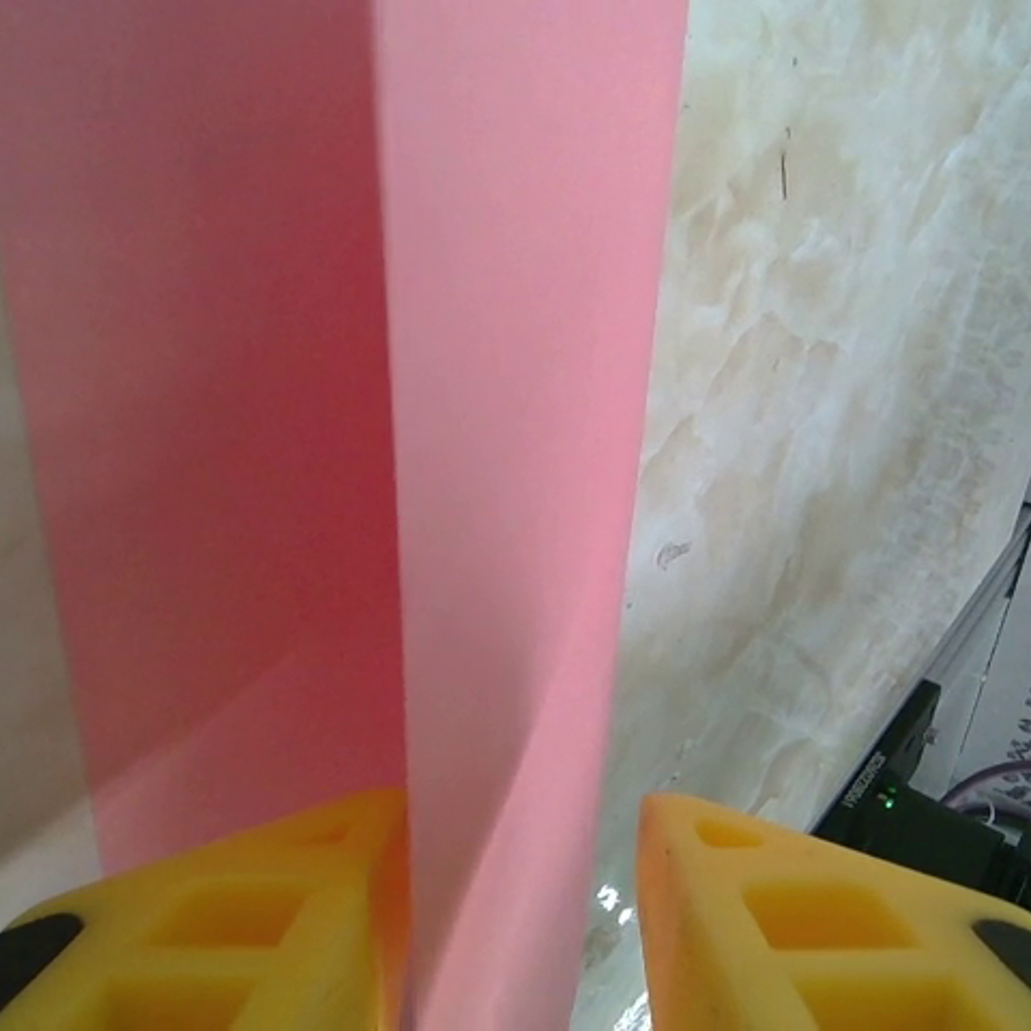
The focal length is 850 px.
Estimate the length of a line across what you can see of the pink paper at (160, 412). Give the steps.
Physical span ≈ 3.8 cm
Opposite edges: (31, 435), (384, 375)
Apparent span = √((384 − 31)² + (435 − 375)²) = 358 px
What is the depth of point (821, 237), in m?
0.186
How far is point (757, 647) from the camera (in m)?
0.245
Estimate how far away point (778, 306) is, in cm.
18.2
